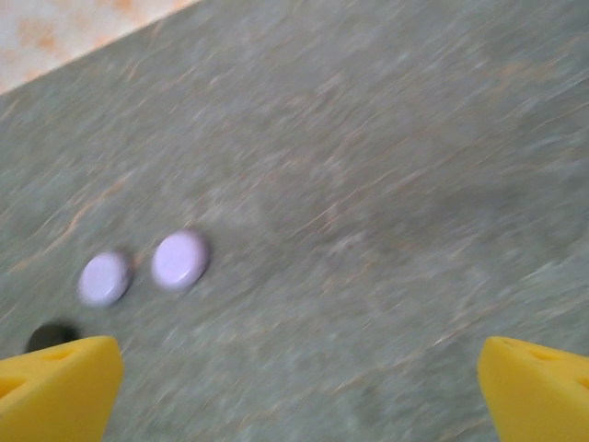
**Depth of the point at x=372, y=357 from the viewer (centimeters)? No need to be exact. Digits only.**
24

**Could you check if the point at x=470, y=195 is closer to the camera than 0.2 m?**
no

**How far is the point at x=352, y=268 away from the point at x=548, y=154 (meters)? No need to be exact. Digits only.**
0.16

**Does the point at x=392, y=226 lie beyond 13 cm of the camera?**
yes

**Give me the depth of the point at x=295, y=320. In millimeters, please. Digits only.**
267

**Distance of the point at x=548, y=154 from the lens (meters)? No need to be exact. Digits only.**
0.25

